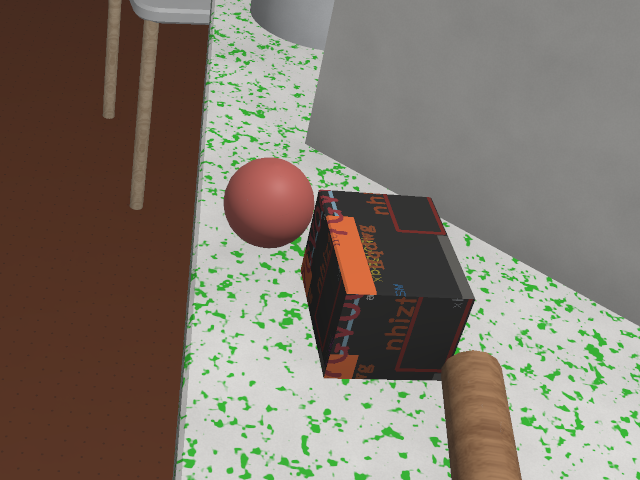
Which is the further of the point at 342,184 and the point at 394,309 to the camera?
the point at 342,184

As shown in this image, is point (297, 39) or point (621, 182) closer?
point (621, 182)

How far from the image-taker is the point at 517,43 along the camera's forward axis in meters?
0.416

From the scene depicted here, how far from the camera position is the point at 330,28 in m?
0.475

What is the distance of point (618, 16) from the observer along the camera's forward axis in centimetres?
38.5

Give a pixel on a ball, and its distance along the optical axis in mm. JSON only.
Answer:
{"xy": [269, 202], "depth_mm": 403}

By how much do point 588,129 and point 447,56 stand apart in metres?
0.077

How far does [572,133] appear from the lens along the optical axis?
41.8 cm

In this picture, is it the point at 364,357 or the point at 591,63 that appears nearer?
the point at 364,357

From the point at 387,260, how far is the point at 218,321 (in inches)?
3.10

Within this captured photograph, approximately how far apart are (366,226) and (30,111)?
6.370ft

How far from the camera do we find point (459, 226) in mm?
477

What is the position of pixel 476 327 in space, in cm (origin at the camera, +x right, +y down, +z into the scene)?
(7.2, 4.0, 41.3)

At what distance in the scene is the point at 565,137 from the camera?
42.1 centimetres

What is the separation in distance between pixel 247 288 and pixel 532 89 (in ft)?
0.532

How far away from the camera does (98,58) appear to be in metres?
2.435

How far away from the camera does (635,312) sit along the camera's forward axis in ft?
1.430

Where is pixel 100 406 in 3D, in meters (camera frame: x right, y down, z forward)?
(-0.361, 0.274, 1.477)
